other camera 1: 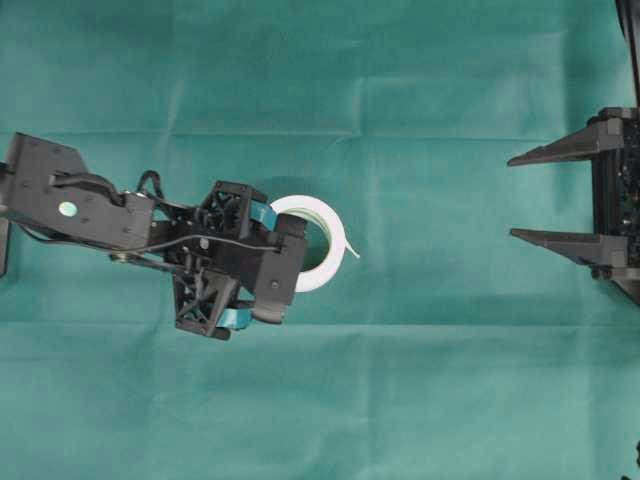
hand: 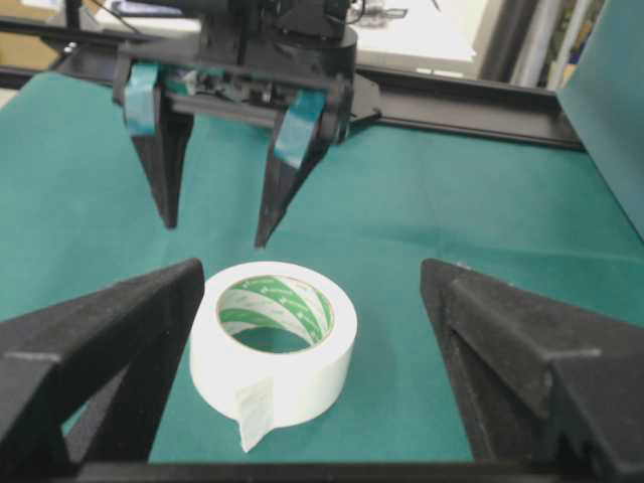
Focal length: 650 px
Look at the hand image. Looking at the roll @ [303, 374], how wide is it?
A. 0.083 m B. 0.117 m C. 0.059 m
B
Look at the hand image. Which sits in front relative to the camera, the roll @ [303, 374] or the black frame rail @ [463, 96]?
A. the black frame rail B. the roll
B
